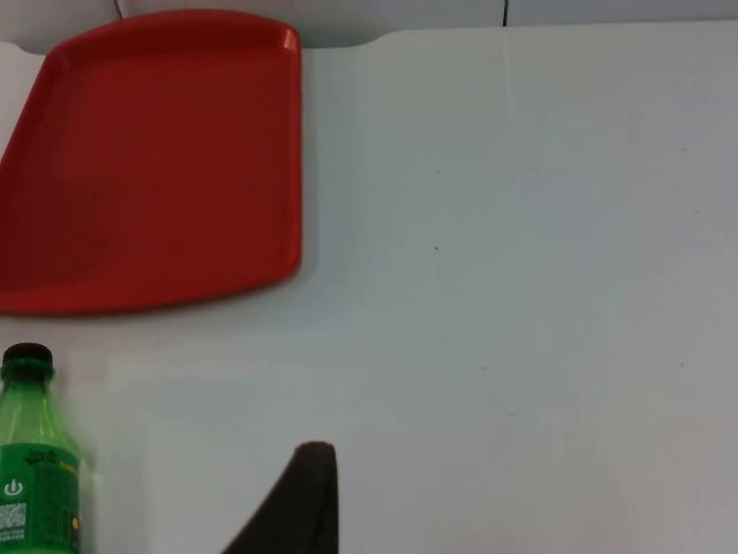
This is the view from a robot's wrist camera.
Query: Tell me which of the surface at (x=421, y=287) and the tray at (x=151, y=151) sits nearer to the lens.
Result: surface at (x=421, y=287)
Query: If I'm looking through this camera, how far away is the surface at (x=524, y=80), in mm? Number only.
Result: 660
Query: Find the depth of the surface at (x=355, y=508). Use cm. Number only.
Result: 40.3
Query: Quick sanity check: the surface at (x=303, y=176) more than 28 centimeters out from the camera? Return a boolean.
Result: True
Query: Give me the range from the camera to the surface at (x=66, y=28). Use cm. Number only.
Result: 73.7
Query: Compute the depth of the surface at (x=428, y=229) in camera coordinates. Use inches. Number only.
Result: 21.4
